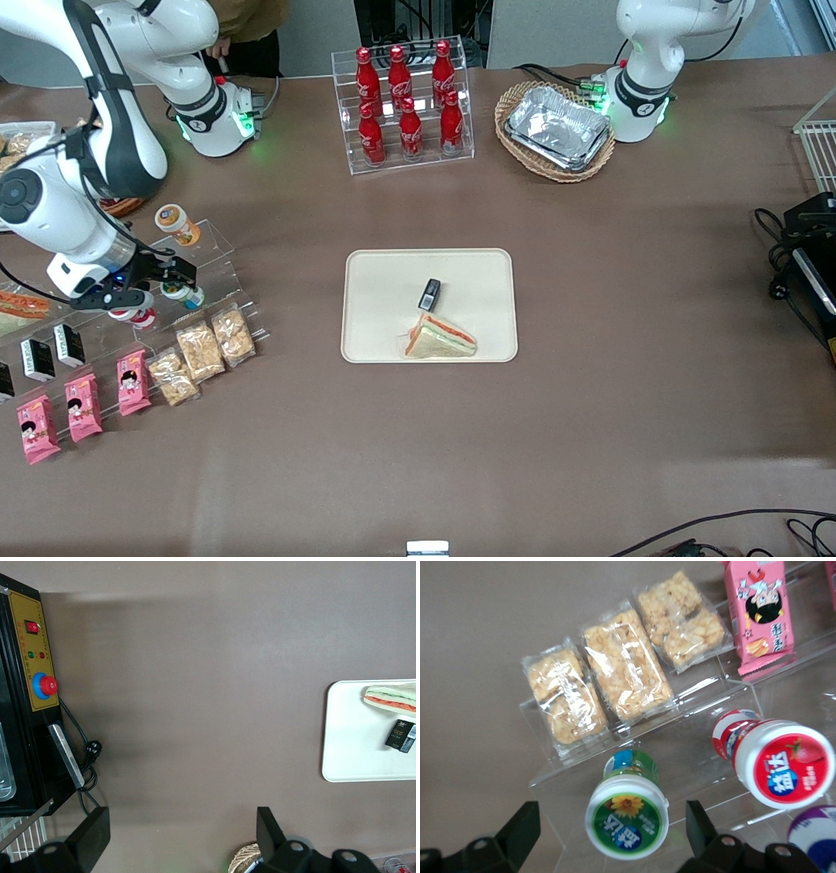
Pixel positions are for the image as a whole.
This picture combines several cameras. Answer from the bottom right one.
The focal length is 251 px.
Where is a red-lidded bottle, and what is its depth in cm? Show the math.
Position in the image: (784, 769)
Edges: (760, 802), (783, 719)
Size in pixels = sqrt((783 - 760)^2 + (802 - 719)^2) = 86 px
Physical size: about 5.4 cm
Depth = focal length * physical size / size in pixels = 251 * 5.4 / 86 = 15.8 cm
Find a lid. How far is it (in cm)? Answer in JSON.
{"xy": [612, 829], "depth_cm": 16.1}
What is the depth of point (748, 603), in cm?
23.4
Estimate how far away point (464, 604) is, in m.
0.31
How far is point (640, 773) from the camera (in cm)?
17.8
